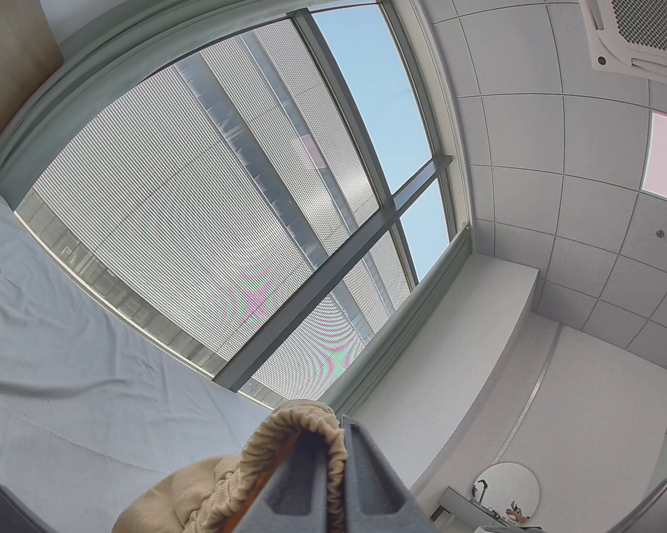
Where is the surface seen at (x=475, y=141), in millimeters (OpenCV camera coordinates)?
(1192, -1082, 1802)

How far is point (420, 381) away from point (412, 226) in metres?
1.346

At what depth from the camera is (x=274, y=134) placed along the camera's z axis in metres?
1.210

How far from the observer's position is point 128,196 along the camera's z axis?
2.711ft

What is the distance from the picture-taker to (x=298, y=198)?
1.398 m

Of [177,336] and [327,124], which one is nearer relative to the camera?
[177,336]

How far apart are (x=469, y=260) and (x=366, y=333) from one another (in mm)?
1582

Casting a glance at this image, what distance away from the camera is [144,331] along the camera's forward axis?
95.1 cm

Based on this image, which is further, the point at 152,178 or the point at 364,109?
the point at 364,109

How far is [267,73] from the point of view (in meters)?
1.091

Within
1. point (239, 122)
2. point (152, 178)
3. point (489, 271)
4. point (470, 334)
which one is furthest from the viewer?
point (489, 271)

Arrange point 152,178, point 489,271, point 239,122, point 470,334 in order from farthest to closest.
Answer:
1. point 489,271
2. point 470,334
3. point 239,122
4. point 152,178

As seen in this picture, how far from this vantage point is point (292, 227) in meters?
1.418

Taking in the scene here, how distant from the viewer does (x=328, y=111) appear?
1.383m

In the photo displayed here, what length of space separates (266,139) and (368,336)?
163.1 cm

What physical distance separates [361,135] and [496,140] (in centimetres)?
114.8

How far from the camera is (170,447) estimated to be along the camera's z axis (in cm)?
45.7

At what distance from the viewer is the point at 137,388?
54.6 cm

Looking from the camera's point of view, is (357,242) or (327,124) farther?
(357,242)

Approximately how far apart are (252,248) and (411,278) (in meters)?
1.504

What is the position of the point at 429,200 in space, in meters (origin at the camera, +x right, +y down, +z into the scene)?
(0.901, -0.631, 2.210)

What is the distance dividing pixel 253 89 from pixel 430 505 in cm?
340.0

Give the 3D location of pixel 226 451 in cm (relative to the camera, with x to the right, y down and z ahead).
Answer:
(-36.5, 61.9, 64.4)
